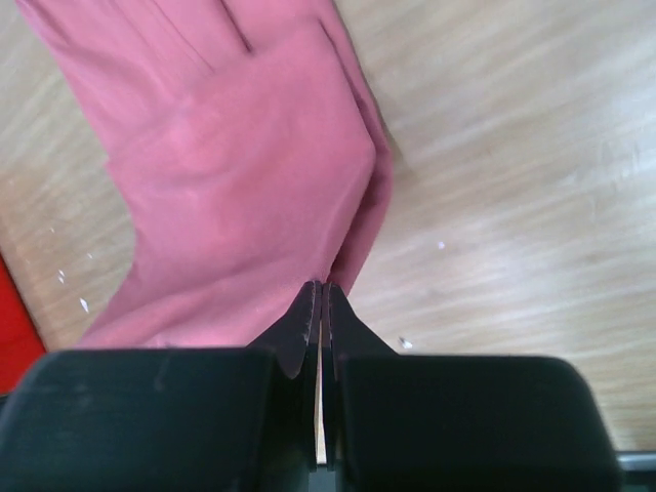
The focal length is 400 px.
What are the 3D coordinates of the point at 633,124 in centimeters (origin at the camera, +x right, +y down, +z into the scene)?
(15.1, -6.0, 19.7)

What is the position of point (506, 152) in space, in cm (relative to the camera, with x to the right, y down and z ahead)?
(10.0, -5.3, 22.5)

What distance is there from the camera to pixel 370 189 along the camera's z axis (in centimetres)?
26.2

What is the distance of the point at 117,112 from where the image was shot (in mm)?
331

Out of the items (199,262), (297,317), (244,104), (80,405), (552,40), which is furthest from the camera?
(199,262)

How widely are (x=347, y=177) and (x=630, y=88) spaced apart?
0.154 m

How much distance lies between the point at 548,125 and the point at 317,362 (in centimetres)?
19.6

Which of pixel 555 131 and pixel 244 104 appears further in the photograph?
pixel 244 104

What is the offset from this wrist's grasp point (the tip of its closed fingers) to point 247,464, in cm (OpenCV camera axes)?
(-0.4, 0.0, -11.7)

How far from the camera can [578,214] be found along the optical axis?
219 millimetres

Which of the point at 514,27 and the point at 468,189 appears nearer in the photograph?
the point at 514,27

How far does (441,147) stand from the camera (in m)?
0.239

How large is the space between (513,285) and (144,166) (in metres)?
0.294

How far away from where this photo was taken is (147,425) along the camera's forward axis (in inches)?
1.23

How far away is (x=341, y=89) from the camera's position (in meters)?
0.246

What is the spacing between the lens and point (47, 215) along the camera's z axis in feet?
1.411

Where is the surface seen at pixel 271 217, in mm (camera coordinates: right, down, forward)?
(-43, -20, 296)

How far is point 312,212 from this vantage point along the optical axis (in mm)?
281

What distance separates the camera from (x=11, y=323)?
487mm

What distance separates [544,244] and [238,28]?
0.239 metres

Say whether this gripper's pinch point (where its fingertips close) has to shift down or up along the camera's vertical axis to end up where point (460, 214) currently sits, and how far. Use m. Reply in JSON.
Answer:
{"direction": "up", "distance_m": 0.037}

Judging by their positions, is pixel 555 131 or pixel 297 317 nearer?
pixel 297 317

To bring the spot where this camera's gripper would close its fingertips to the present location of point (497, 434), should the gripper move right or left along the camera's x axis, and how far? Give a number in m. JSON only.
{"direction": "right", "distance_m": 0.016}

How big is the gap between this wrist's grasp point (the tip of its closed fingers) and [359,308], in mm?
153

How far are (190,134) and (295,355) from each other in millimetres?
257

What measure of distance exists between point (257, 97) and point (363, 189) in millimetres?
95

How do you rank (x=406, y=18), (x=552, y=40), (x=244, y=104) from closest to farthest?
(x=552, y=40) → (x=406, y=18) → (x=244, y=104)
